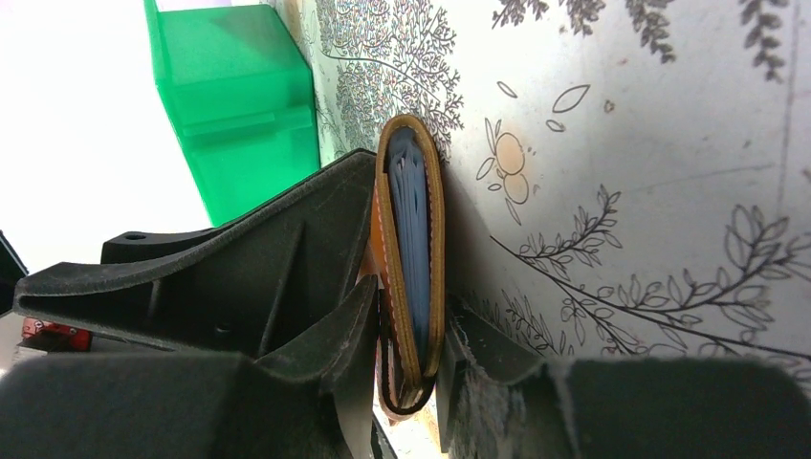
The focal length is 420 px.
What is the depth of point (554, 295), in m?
0.093
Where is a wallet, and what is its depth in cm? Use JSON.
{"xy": [406, 241], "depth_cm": 12.7}
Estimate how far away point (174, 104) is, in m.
0.212
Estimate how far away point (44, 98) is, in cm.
52.2
